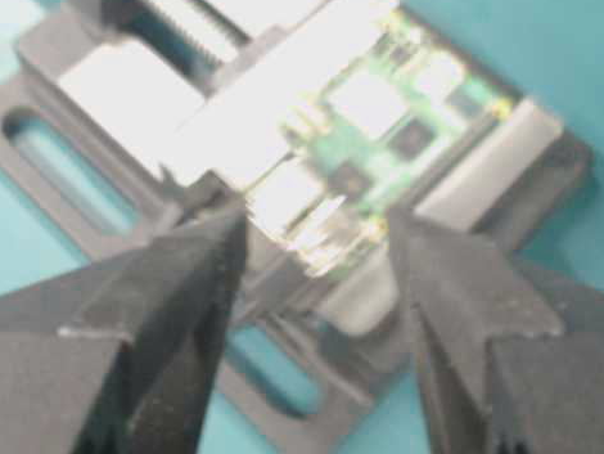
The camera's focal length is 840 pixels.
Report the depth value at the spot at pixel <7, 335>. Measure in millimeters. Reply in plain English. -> Relative to the camera, the spot at pixel <7, 335> sits at a depth of 85mm.
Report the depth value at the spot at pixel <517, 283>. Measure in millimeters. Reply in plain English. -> Relative to the camera, the spot at pixel <517, 283> sits at a depth of 103mm.
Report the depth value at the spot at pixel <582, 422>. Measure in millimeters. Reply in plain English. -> Relative to the camera, the spot at pixel <582, 422> sits at a depth of 73mm.
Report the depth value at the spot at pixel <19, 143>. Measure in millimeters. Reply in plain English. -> Relative to the camera, the spot at pixel <19, 143> sits at a depth of 293mm.
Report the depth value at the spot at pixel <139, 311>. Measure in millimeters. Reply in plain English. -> Relative to the camera, the spot at pixel <139, 311> sits at a depth of 93mm.
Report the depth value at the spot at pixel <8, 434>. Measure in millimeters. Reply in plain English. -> Relative to the camera, the spot at pixel <8, 434> sits at a depth of 71mm.
